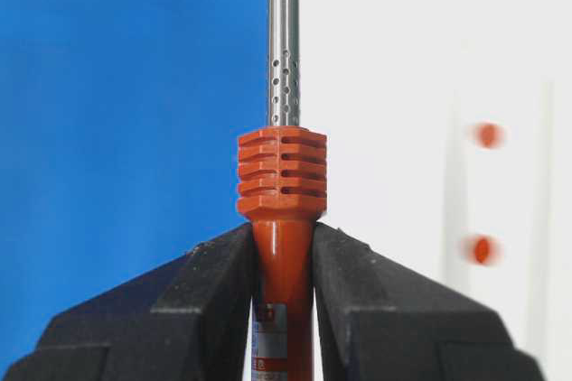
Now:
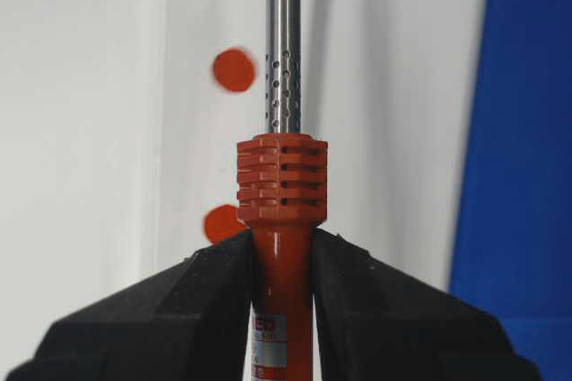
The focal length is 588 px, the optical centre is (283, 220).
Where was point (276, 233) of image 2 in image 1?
moved
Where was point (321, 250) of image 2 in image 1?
on the gripper
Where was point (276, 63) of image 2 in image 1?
moved
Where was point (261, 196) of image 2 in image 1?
moved
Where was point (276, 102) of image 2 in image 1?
moved
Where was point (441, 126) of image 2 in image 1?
out of view
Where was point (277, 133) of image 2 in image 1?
moved
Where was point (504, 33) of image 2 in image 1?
out of view
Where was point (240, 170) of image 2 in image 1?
moved
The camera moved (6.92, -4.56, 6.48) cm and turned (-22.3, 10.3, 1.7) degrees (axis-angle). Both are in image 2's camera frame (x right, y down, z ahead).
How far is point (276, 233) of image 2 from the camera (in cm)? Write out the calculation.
In image 1: it moved, so can't triangulate
Estimated depth ≈ 15.0 cm
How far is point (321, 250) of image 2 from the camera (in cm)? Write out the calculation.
In image 1: it moves with the camera, so can't triangulate
Estimated depth ≈ 13.3 cm
